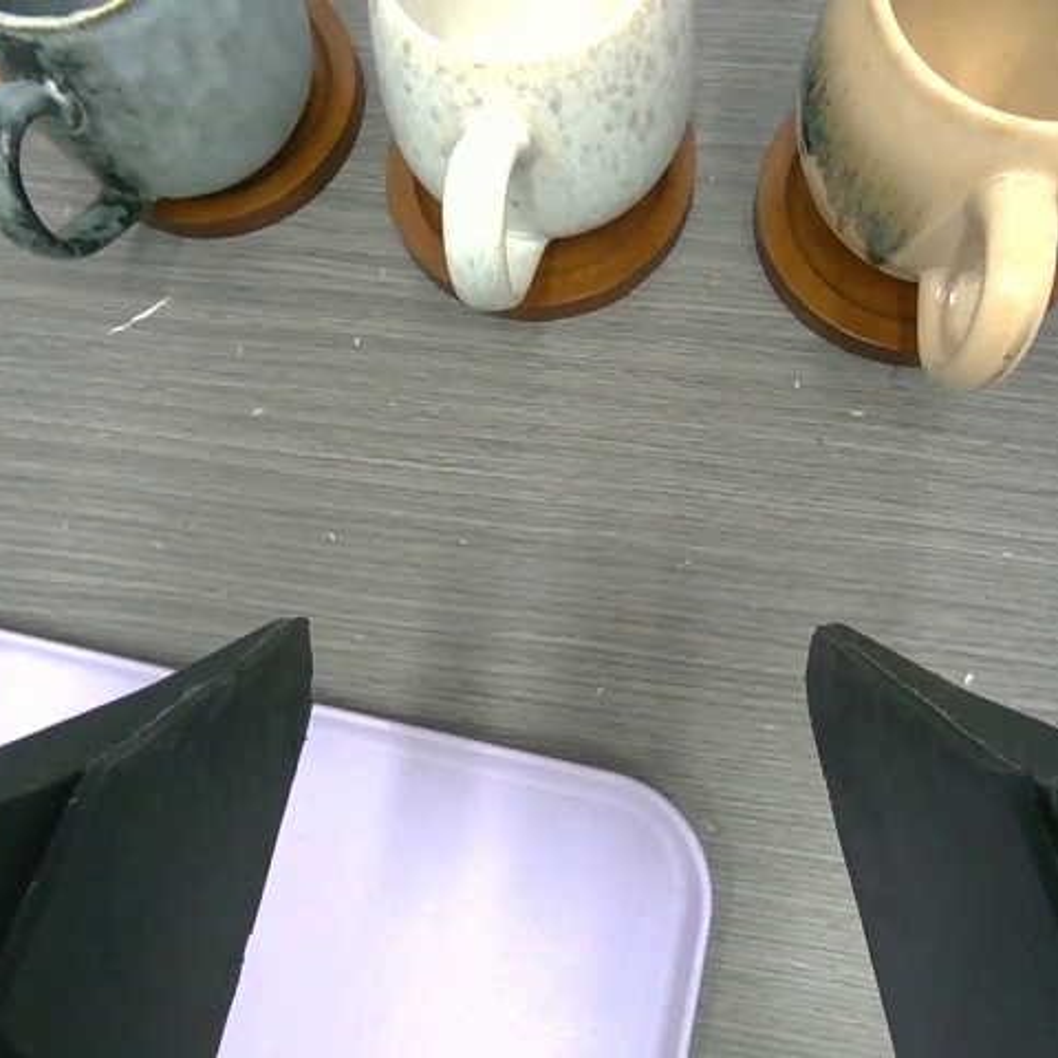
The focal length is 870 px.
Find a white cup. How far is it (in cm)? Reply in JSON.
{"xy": [538, 111], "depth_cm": 22.2}
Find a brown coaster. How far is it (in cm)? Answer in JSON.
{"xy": [856, 307], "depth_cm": 28.0}
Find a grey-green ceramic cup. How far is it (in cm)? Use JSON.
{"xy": [170, 98], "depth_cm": 24.9}
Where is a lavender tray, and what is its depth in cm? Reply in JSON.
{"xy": [474, 898], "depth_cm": 26.0}
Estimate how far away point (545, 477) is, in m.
0.29
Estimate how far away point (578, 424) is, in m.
0.29
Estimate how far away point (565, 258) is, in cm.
29.1
